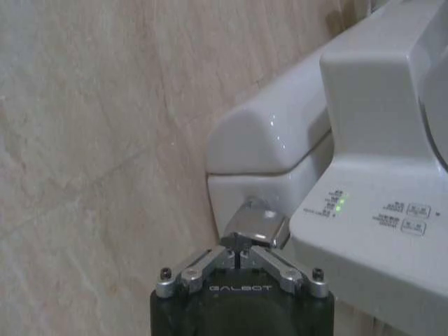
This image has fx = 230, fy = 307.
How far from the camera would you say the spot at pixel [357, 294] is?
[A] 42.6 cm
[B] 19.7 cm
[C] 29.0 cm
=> [B] 19.7 cm
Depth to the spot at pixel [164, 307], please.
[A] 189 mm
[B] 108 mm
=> [B] 108 mm
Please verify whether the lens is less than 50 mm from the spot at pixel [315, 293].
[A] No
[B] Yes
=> [A] No
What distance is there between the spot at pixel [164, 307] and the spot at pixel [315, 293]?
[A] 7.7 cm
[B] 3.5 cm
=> [A] 7.7 cm
